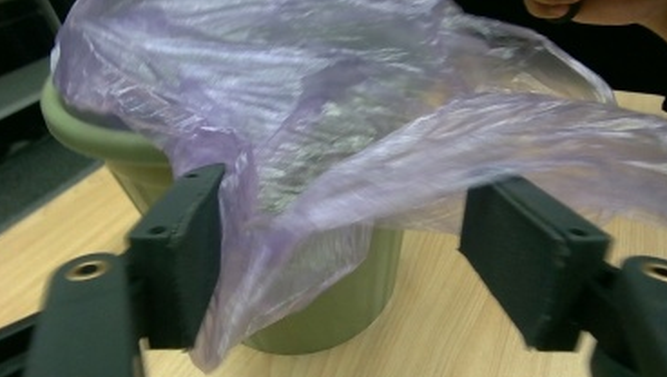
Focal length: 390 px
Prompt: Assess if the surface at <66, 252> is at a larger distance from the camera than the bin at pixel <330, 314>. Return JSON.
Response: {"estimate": true}

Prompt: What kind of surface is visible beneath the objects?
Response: A light wood-grain surface

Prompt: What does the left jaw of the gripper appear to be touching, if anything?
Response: The thin plastic sheet

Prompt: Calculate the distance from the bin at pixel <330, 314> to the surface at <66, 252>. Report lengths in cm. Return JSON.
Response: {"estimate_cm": 29.3}

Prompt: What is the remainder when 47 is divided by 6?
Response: The remainder is 5.

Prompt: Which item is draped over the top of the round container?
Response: A translucent purple plastic bag

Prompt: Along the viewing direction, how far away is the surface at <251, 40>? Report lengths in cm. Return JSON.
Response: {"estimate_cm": 16.4}

